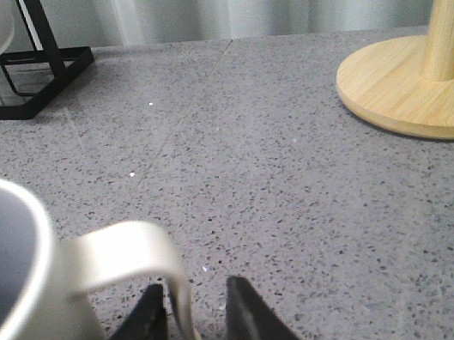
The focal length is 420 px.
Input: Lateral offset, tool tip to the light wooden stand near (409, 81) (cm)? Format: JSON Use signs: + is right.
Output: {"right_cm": 14.0}
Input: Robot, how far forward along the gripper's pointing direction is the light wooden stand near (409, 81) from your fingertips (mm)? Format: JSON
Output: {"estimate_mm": 190}
